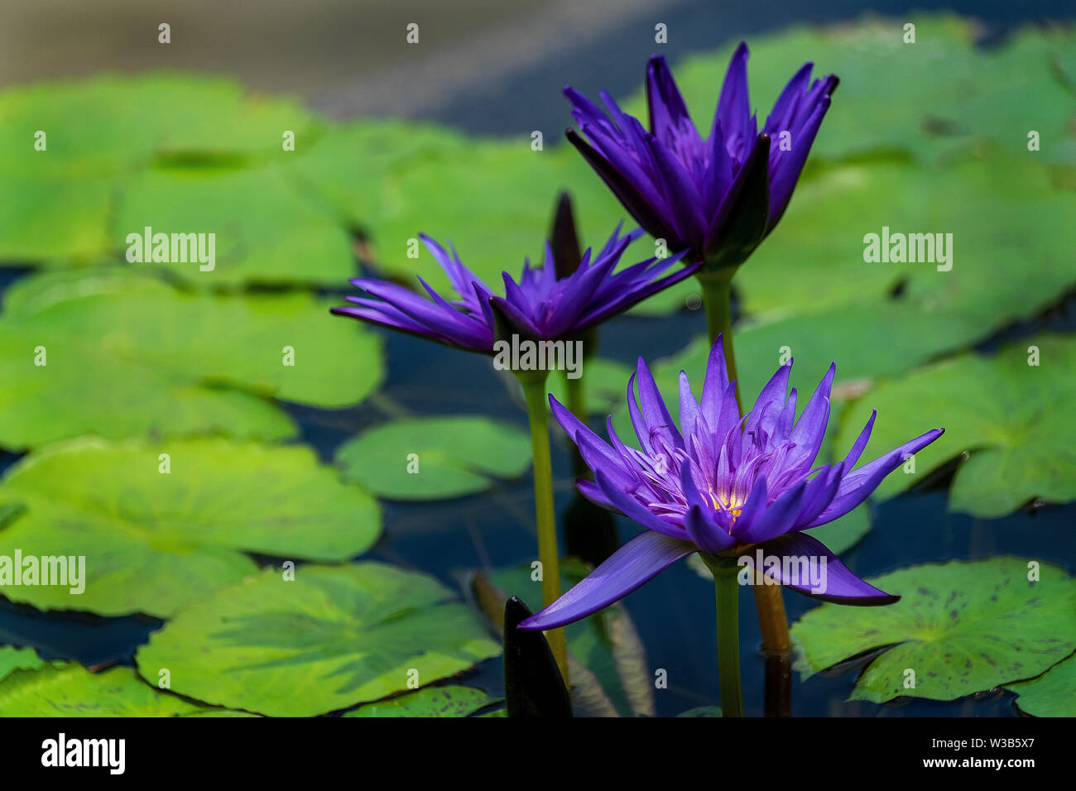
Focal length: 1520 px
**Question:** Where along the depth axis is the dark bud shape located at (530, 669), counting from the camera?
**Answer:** Approx. 58.5 cm

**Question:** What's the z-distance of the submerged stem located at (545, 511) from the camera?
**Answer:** Approx. 64.2 cm

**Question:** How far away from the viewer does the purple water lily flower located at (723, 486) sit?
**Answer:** Approx. 56.3 cm

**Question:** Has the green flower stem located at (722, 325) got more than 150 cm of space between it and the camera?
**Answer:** Nope

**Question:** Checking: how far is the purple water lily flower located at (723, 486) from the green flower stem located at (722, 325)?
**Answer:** Approx. 10.4 cm

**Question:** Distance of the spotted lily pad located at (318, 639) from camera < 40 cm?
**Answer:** Nope

